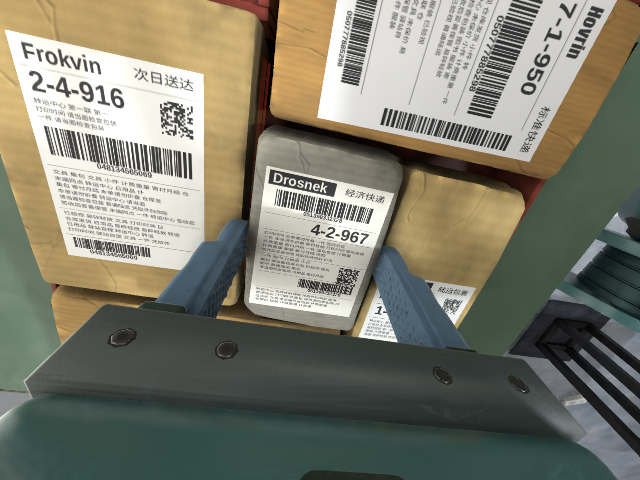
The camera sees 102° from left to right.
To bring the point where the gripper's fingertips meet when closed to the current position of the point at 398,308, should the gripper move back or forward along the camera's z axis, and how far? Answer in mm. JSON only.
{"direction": "back", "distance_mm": 34}

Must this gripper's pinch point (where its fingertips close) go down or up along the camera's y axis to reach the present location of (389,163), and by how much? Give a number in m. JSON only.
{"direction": "up", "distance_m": 0.043}

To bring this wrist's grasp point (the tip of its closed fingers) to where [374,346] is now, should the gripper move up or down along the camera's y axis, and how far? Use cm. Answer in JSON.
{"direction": "down", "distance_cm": 2.2}

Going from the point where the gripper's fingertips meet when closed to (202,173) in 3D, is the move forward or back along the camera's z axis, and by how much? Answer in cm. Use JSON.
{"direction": "back", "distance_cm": 2.2}

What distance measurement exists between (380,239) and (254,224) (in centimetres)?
6.9

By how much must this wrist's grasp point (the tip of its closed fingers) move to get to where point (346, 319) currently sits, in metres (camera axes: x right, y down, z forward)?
(0.021, 0.048, 0.018)

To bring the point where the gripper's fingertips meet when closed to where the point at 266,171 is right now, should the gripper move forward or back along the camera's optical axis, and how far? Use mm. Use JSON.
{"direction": "back", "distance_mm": 28}

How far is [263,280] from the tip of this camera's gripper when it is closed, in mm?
36

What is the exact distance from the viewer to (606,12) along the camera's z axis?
0.347ft

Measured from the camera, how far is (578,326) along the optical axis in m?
1.338

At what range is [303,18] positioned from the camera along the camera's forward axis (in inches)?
4.09

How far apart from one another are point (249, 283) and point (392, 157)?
11.0 centimetres

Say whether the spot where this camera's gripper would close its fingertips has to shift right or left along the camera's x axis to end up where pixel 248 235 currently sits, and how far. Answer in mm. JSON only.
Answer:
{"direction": "left", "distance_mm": 36}

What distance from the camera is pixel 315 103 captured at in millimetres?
118

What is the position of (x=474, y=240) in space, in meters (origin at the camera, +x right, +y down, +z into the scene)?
(0.092, 0.000, 0.154)

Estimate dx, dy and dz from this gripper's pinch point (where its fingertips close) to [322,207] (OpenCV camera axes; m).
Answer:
(0.005, -0.022, -0.019)

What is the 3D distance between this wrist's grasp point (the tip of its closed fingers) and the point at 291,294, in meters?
0.033

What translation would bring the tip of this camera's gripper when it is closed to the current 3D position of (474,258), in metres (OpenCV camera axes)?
(0.099, 0.007, 0.007)

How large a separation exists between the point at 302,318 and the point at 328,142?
4.29 inches

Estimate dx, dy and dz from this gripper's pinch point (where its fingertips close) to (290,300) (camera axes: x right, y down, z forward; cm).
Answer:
(-1.5, 3.3, 0.9)
